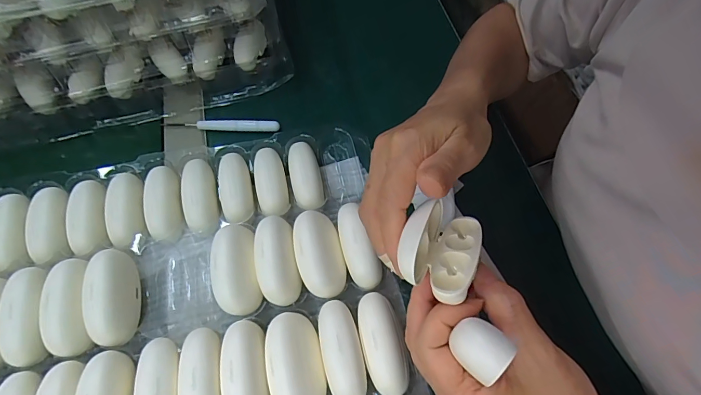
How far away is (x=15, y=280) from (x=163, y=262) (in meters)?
0.097

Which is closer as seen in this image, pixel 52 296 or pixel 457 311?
pixel 457 311

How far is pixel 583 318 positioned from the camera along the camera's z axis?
392 millimetres

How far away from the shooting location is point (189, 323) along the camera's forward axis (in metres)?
0.298

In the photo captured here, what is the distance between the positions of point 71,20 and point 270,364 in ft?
1.062

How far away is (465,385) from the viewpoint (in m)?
0.198

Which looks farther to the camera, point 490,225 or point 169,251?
point 490,225

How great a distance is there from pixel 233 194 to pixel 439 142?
0.586 ft

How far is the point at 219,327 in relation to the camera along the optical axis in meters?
0.298

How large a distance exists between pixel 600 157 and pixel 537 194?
0.564 feet

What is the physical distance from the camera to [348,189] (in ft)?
1.169

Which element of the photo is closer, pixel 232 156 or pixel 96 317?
pixel 96 317

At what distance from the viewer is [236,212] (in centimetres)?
31.6

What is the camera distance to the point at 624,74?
25.9 centimetres

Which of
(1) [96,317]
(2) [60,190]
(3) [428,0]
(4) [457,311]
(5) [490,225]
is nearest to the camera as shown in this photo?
(4) [457,311]

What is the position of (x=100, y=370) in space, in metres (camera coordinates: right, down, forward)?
(-0.164, 0.113, 0.252)

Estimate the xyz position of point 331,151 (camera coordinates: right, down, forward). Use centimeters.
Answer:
(-1.9, -4.5, 37.4)

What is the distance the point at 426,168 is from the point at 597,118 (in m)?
0.155

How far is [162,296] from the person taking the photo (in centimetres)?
30.8

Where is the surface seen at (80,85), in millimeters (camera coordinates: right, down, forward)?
(-255, -106, 364)

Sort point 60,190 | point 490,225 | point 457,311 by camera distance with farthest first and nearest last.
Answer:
1. point 490,225
2. point 60,190
3. point 457,311

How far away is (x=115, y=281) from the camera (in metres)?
0.282

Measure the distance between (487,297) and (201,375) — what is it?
0.181 metres
